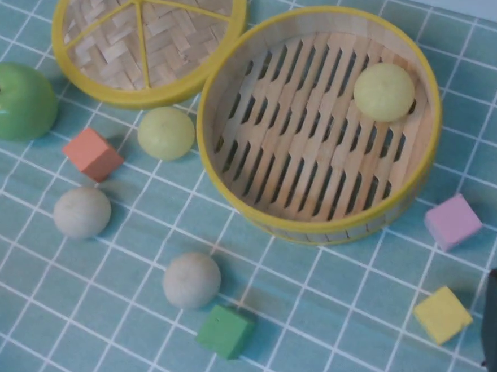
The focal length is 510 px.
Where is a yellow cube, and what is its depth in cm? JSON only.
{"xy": [441, 314], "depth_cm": 41.3}
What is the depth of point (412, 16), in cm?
53.0
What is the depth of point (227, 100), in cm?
49.7
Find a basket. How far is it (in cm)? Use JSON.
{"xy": [318, 170], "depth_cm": 46.8}
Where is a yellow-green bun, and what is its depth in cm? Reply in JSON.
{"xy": [384, 91], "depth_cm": 44.4}
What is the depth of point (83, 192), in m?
0.489
